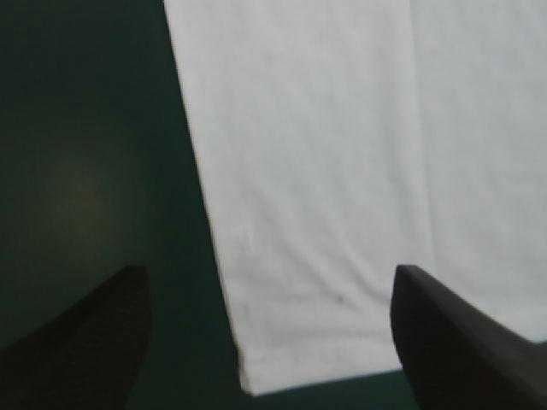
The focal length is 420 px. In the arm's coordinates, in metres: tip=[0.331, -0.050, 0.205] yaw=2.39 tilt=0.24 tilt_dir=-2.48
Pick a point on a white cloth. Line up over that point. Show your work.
White cloth: at (369, 138)
Where the gripper would land: (263, 208)
Error right in the picture ≈ 0.064 m
Error up in the picture ≈ 0.039 m
Picture right, in the arm's axes = (cos(yaw), sin(yaw)) = (cos(2.39), sin(2.39)) = (-0.731, 0.683)
Picture up, in the arm's axes = (-sin(yaw), cos(yaw)) = (-0.683, -0.731)
Move = error right × picture right + error up × picture up = 0.064 × (-0.731, 0.683) + 0.039 × (-0.683, -0.731) = (-0.073, 0.015) m
Goal = tip + move = (0.331, -0.050) + (-0.073, 0.015) = (0.258, -0.035) m
Distance to move = √((-0.073)² + 0.015²) = 0.075 m
Lined up before the move (within 0.02 m)? 0.075 ≥ 0.02, so no
